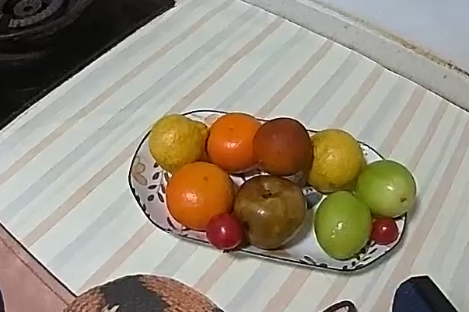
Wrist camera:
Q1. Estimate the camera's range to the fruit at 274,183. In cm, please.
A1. 41.6cm, roughly.

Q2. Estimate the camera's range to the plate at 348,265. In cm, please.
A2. 40.5cm, roughly.

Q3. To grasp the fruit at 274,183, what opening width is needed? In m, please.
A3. It's about 0.066m across.

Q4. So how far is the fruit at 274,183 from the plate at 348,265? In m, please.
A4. Looks like 0.102m.

